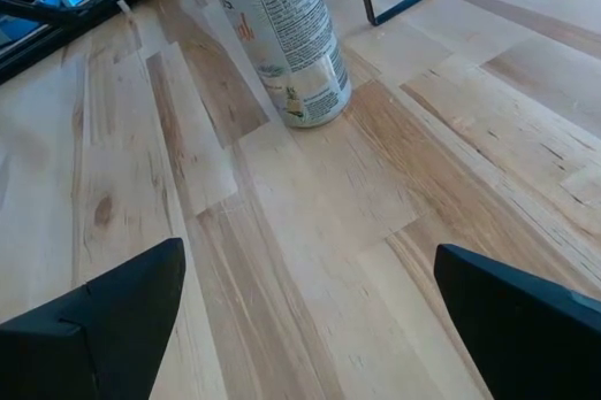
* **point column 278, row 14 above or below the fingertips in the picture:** above
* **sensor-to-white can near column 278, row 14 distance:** 20.1 cm
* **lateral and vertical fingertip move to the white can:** left: 1.3 cm; up: 7.6 cm
